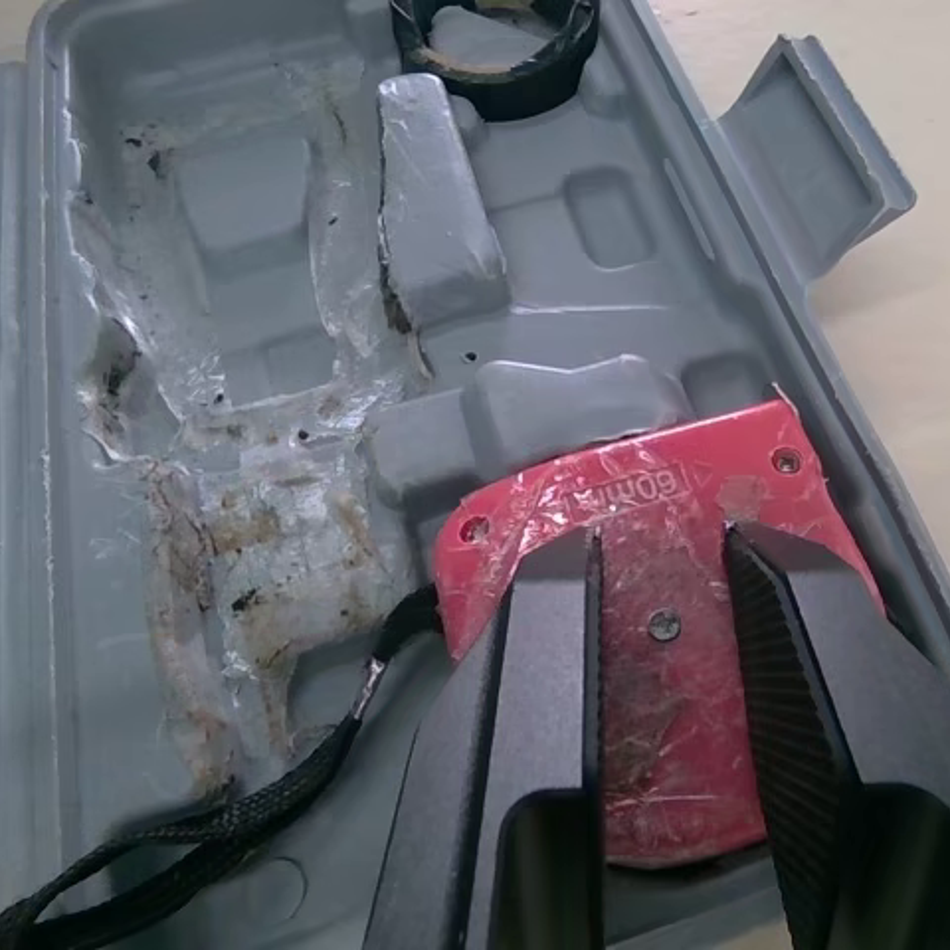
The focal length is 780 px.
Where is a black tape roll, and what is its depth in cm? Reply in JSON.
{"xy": [539, 84], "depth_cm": 15.9}
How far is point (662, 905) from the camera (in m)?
0.09
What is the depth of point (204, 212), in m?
0.16
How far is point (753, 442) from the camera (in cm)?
11.7
